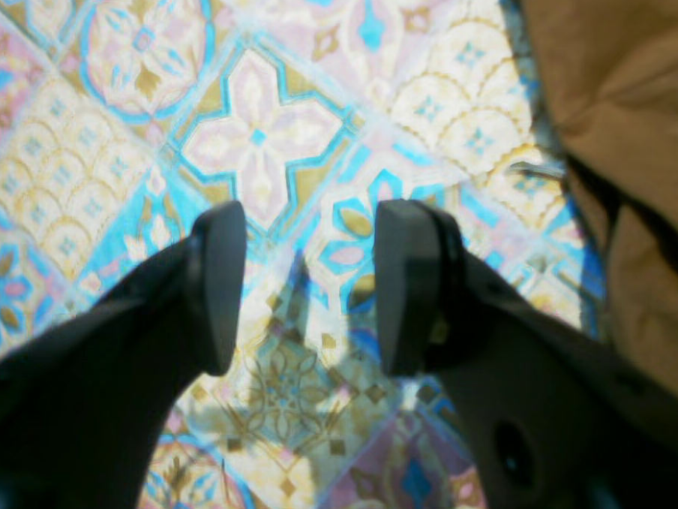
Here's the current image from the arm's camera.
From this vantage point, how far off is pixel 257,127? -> 208mm
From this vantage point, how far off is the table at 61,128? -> 233mm
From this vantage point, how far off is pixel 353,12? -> 197mm
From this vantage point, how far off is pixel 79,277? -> 231mm
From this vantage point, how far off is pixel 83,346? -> 62mm
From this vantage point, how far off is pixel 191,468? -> 217mm
